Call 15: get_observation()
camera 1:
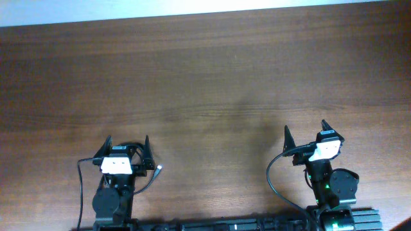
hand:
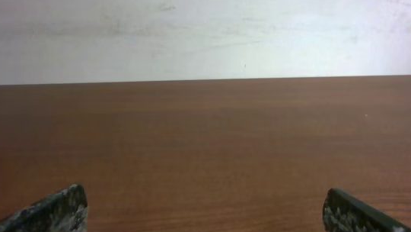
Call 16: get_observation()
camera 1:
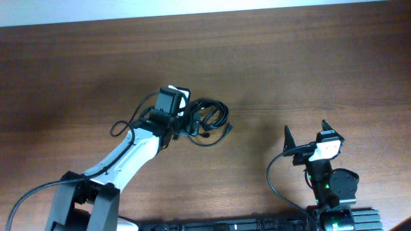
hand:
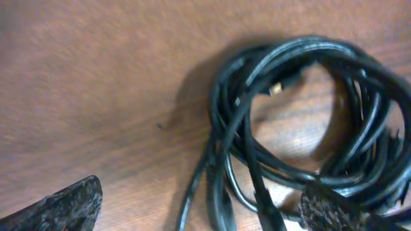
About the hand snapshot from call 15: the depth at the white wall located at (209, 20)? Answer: About 556 mm.
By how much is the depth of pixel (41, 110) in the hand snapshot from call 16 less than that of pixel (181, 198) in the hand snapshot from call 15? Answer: 169 mm.
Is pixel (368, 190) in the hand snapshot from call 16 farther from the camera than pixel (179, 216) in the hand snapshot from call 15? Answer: No.
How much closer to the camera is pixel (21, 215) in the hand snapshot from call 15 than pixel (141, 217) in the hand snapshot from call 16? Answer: 74 mm.
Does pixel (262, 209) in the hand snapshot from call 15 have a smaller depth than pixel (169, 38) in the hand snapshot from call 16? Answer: No.
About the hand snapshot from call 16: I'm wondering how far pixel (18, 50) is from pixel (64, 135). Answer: About 68 mm.
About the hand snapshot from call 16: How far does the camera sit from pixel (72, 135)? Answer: About 143 mm.
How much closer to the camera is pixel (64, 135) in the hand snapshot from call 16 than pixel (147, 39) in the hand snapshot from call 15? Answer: 429 mm.
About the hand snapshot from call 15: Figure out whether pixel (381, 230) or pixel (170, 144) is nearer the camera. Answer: Pixel (381, 230).
